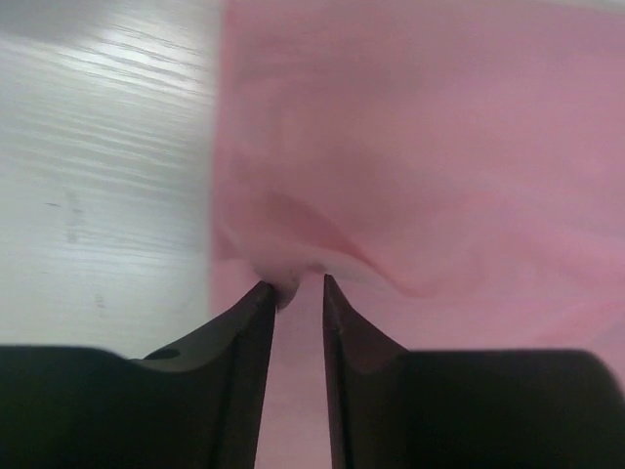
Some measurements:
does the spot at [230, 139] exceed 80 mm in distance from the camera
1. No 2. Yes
2
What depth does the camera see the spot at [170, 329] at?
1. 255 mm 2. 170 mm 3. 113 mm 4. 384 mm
2
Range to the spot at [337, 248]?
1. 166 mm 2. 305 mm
1
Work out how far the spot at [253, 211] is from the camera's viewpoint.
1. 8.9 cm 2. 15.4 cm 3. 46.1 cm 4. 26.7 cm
2
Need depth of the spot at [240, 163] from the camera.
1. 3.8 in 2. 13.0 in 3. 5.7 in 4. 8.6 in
3
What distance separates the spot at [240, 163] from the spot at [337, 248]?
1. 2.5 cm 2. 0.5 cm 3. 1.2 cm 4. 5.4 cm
4
